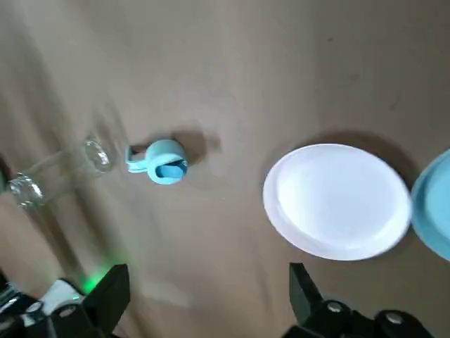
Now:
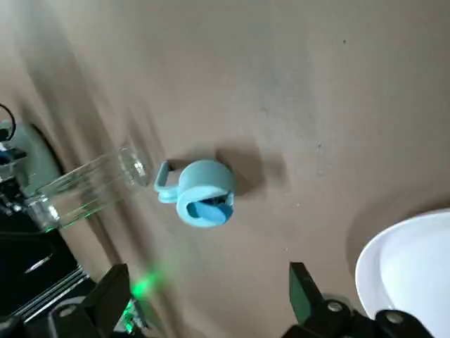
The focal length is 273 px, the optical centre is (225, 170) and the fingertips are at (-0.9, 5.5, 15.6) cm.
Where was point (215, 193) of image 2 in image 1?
[175, 158]
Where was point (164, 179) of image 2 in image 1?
[131, 158]
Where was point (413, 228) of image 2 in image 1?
[298, 157]
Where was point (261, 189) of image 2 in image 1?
[204, 158]
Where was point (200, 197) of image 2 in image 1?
[165, 162]
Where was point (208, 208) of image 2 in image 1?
[171, 168]
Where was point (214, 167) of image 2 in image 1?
[171, 143]
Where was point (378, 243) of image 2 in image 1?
[276, 169]
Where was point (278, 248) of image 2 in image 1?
[217, 197]
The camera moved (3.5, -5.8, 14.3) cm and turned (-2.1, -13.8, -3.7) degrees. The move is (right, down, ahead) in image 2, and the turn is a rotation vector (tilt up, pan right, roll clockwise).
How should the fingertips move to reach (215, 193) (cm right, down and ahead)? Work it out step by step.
In image 1: (175, 158)
Lens distortion: small
Corrected for the turn = (175, 158) rotated by (2.1, 13.8, 3.7) degrees = (242, 147)
Parallax in y = 147 - 193 = -46 px
Pixels from centre = 147 - 170 = -23 px
Depth = (focal length * move down - pixels from centre * move ahead) / parallax = (273 * (-5.8) - (-23) * 14.3) / (-46) = (-1583.4 - (-328.9)) / (-46) = -1254.5 / (-46) = 27.3 cm
Right of the camera = (x - centre x) * depth / focal length = (215 - 225) * 27.3 / 273 = -1.0 cm
Down from the camera = (y - centre y) * depth / focal length = (193 - 170) * 27.3 / 273 = 2.3 cm
From the fingertips = (right, down, depth) - fingertips = (-1.0, 2.3, 27.3) - (-0.9, 5.5, 15.6) = (-0.1, -3.2, 11.7) cm
If I closed now, would that point be between the fingertips? no
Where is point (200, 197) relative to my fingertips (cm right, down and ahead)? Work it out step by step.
In image 1: (165, 162)
Lens distortion: small
Corrected for the turn = (165, 162) rotated by (2.1, 13.8, 3.7) degrees = (233, 151)
Parallax in y = 151 - 197 = -46 px
Pixels from centre = 151 - 170 = -19 px
Depth = (focal length * move down - pixels from centre * move ahead) / parallax = (273 * (-5.8) - (-19) * 14.3) / (-46) = (-1583.4 - (-271.7)) / (-46) = -1311.7 / (-46) = 28.5 cm
Right of the camera = (x - centre x) * depth / focal length = (200 - 225) * 28.5 / 273 = -2.6 cm
Down from the camera = (y - centre y) * depth / focal length = (197 - 170) * 28.5 / 273 = 2.8 cm
From the fingertips = (right, down, depth) - fingertips = (-2.6, 2.8, 28.5) - (-0.9, 5.5, 15.6) = (-1.7, -2.7, 12.9) cm
If I closed now, would that point be between the fingertips? no
